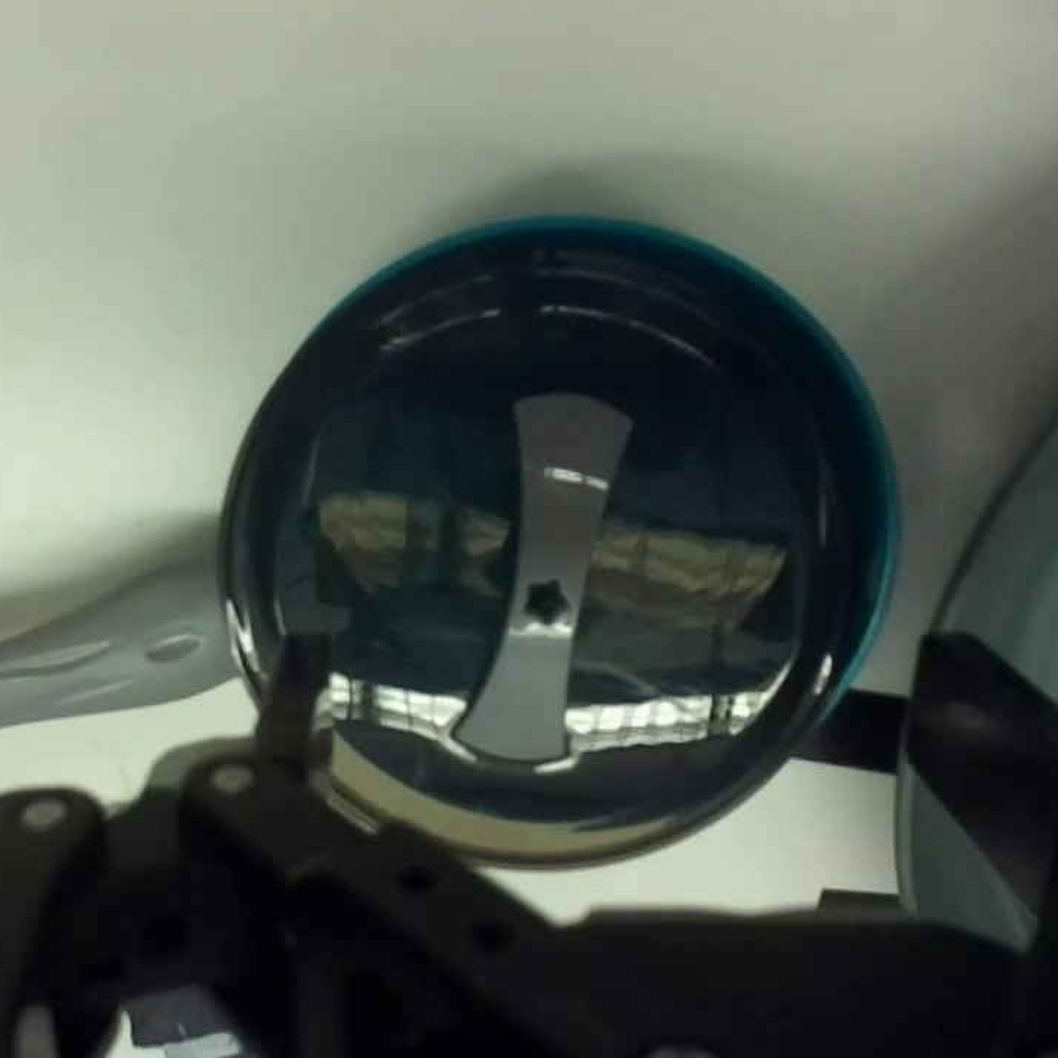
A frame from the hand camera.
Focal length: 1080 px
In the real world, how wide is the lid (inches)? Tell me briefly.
roughly 4.3 in
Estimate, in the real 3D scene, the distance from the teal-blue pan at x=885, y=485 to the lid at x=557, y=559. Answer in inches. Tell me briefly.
approx 2.2 in
